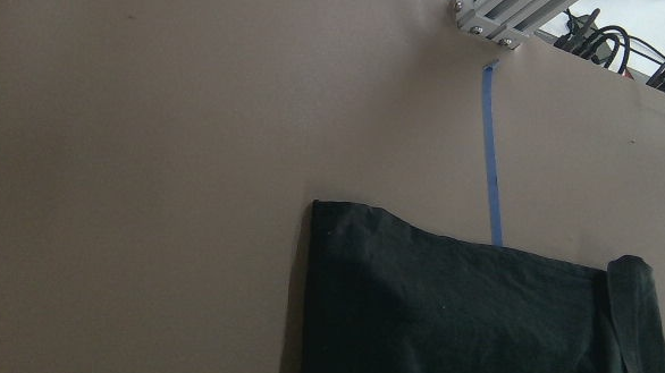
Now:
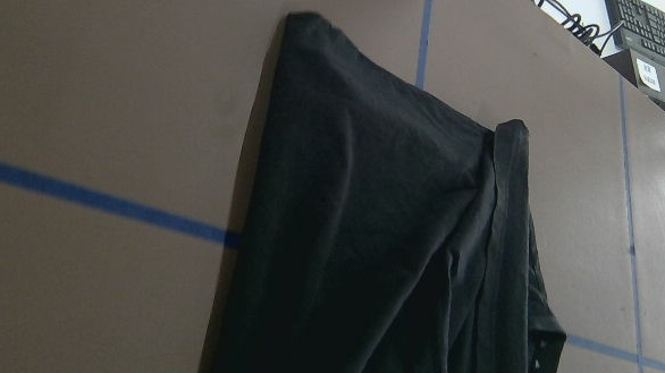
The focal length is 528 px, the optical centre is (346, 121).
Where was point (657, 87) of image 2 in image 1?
out of view
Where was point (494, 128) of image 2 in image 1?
[604, 267]
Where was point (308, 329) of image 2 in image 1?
out of view
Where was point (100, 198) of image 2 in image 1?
out of view
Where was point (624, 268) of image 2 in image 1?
out of view
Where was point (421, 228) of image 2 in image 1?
out of view
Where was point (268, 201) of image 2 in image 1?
out of view
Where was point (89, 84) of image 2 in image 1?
out of view
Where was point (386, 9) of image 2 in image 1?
[436, 153]
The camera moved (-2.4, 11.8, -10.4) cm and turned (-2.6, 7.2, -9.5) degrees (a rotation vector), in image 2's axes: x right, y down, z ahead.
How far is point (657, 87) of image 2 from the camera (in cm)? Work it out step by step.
Same point in image 1: out of view, so can't triangulate
Depth ≈ 97.9 cm
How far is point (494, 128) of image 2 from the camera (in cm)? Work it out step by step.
Same point in image 1: (604, 267)
Lens distortion: small
Without the rotation = (604, 267) rotated by (2.6, -7.2, 9.5) degrees = (500, 268)
Parallax in y = 268 − 128 = 140 px
Pixels from centre = 268 − 121 = 147 px
Depth = (focal length × move down − pixels from centre × move ahead) ÷ parallax = (528 × 11.8 − 147 × (-10.4)) ÷ 140 = (6230.4 − (-1528.8)) ÷ 140 = 7759.2 ÷ 140 = 55.4 cm
